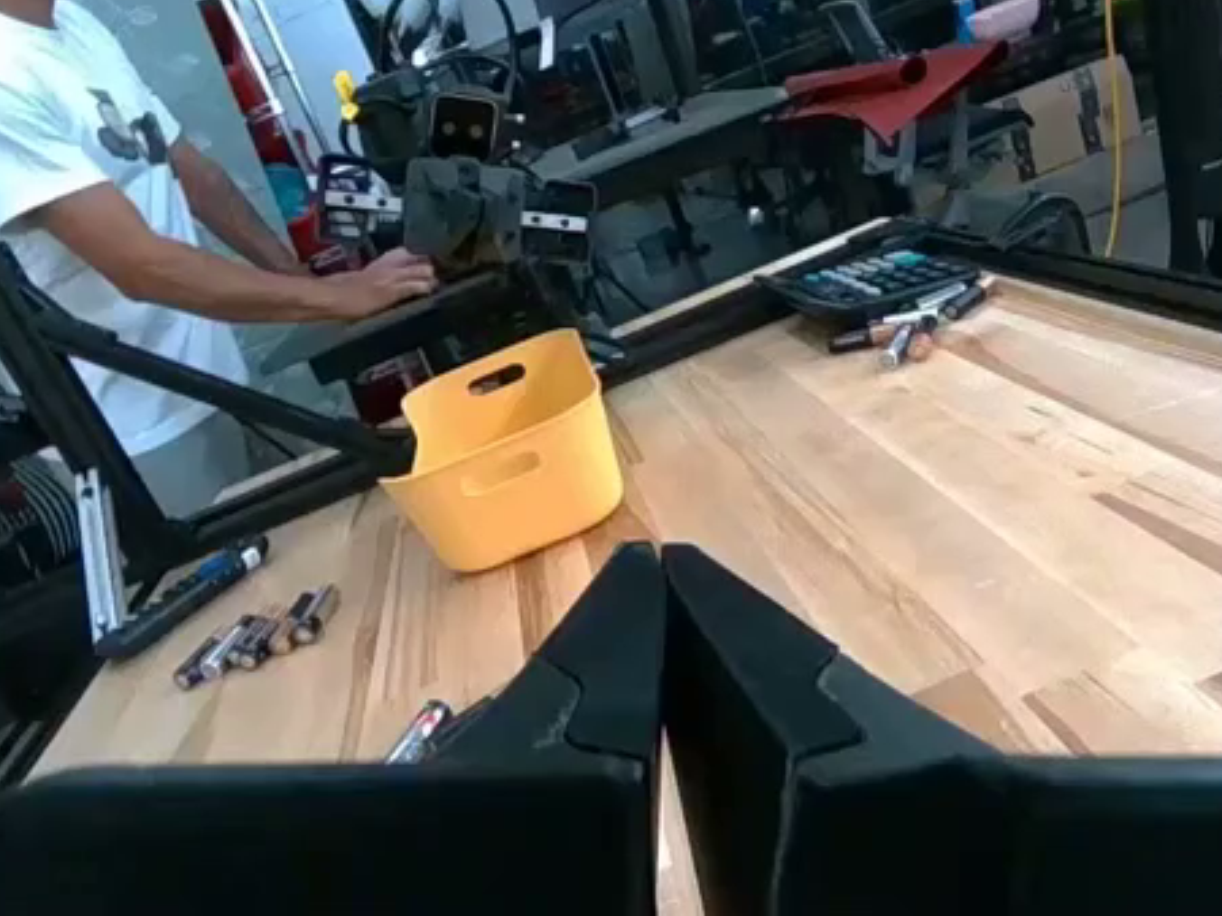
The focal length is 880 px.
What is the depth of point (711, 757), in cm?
8.0
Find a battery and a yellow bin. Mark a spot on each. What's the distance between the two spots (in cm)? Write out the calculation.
Battery: pixel (434, 716), depth ~ 40.5 cm
Yellow bin: pixel (510, 483), depth ~ 51.0 cm
Offset across the image ~ 10.4 cm
Depth offset = 51.0 - 40.5 = 10.5 cm
Total distance = sqrt(offset across the image**2 + depth offset**2) = sqrt(10.4**2 + 10.5**2) = 14.8 cm
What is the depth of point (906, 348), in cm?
59.3
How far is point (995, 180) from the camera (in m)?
3.346
